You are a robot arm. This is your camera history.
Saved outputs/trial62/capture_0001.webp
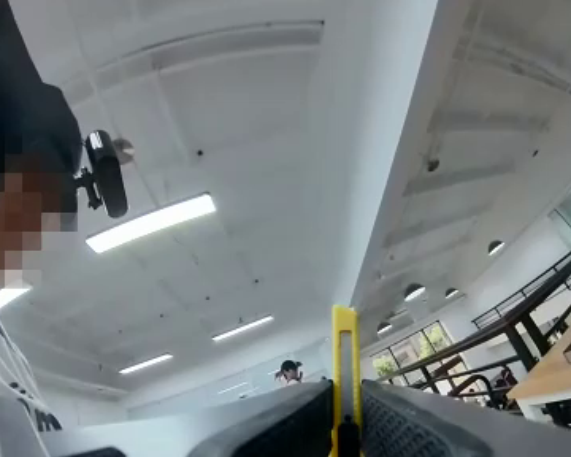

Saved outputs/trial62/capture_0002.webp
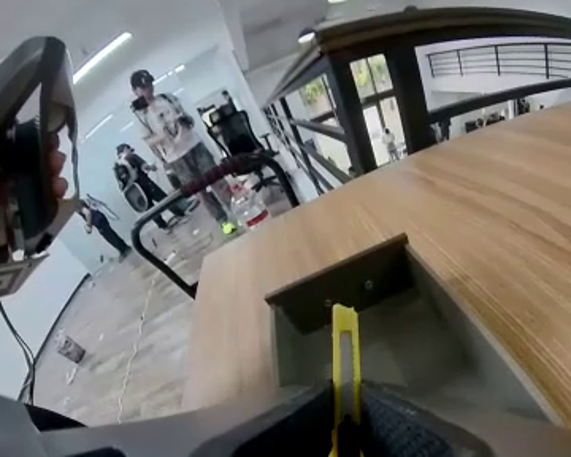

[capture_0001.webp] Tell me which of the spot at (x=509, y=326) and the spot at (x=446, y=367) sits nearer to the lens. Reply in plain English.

Between the spot at (x=446, y=367) and the spot at (x=509, y=326), the nearer to the camera turns out to be the spot at (x=509, y=326).

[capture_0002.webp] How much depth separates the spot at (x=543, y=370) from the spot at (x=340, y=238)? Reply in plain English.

The difference in camera distance, the spot at (x=340, y=238) minus the spot at (x=543, y=370), is 0.2 m.

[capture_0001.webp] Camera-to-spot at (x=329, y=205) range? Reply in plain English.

The distance from the camera to the spot at (x=329, y=205) is 3.0 m.

